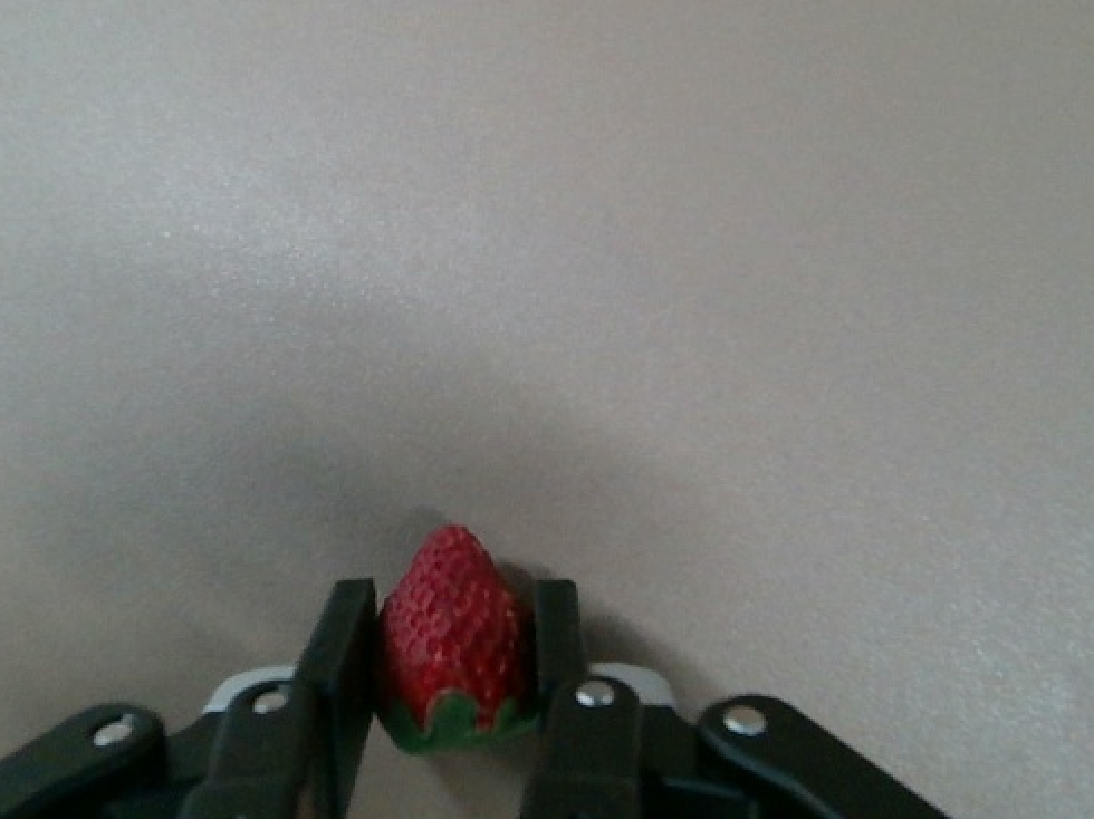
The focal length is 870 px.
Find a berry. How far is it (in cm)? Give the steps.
Location: (452, 637)
Opposite edges: (454, 525), (454, 744)
Span in the image = 744 - 525 = 219 px
Physical span: about 3.6 cm
Distance from the camera = focal length * physical span / span in the image = 870 * 3.6 / 219 = 14.3 cm
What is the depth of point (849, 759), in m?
0.102
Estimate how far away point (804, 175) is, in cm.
18.0
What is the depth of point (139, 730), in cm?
11.0
